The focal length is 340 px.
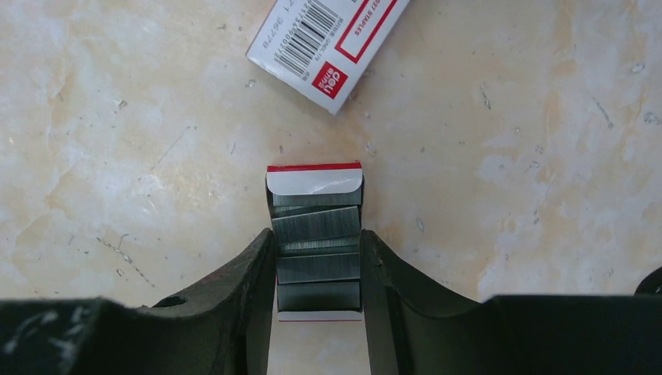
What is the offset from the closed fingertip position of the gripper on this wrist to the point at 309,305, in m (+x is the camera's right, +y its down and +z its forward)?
(-0.006, 0.031, 0.001)

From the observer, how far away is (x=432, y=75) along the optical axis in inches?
5.45

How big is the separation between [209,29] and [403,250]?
124 millimetres

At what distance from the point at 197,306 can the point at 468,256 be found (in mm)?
134

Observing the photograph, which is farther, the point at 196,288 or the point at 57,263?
the point at 57,263

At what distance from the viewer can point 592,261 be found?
0.170 m

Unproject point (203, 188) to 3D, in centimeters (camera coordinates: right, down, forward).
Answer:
(-5.4, -0.1, 14.3)

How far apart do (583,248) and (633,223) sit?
0.027 meters

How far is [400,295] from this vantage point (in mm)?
77

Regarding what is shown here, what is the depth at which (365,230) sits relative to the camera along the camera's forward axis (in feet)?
0.459

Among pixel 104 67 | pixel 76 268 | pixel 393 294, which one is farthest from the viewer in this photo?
pixel 76 268

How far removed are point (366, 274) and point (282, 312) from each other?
5.4 cm

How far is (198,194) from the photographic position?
0.143 m

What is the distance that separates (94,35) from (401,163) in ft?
0.425

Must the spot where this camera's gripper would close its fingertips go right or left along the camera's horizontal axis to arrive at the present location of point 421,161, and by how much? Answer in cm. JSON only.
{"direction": "right", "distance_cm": 4.4}

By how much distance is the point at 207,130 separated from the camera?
136 mm

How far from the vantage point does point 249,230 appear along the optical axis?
0.150m

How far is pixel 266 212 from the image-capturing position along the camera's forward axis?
14.8cm

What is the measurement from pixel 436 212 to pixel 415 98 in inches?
2.06

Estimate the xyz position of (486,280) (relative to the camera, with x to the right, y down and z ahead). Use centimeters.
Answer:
(7.8, 4.5, 16.8)

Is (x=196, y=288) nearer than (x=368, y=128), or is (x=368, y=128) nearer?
(x=196, y=288)

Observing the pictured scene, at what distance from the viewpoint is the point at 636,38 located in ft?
0.465

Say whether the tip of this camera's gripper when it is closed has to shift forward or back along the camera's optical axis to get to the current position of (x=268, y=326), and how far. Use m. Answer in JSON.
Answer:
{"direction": "back", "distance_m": 0.038}

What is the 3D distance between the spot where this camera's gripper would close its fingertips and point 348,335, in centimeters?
5.8

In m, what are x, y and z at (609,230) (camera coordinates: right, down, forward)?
(0.139, 0.020, 0.166)

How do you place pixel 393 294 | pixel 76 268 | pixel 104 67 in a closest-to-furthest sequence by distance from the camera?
pixel 393 294
pixel 104 67
pixel 76 268

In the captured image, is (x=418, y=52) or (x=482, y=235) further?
(x=482, y=235)
